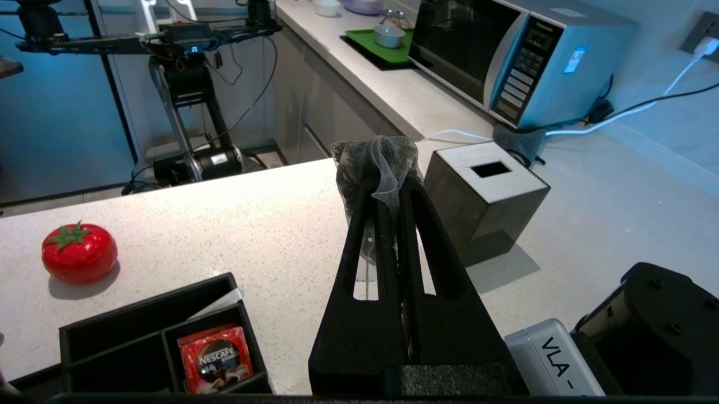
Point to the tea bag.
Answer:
[373, 163]

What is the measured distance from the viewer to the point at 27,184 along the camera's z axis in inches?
58.65

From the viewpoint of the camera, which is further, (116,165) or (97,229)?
(116,165)

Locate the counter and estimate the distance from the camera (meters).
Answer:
(252, 224), 0.597 meters

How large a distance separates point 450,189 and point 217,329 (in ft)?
1.17

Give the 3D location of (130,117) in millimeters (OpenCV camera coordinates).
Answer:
(-983, -373, 1532)

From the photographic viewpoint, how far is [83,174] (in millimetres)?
1576

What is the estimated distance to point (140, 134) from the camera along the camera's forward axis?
159.7 cm

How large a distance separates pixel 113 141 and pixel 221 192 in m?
1.25

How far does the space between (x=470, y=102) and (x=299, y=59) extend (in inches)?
28.53

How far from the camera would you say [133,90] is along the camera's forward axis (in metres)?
1.48

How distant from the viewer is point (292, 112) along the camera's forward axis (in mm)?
1627

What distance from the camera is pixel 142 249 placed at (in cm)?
53.3

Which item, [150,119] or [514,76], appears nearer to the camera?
[514,76]

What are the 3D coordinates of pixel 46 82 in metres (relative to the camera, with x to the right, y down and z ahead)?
(-1.134, -0.443, 1.299)

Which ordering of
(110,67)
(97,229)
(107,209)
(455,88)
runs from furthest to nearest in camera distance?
(110,67), (455,88), (107,209), (97,229)

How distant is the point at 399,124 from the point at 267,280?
56.0 cm

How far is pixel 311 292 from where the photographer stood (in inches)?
20.68

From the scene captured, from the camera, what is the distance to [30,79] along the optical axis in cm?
127.1
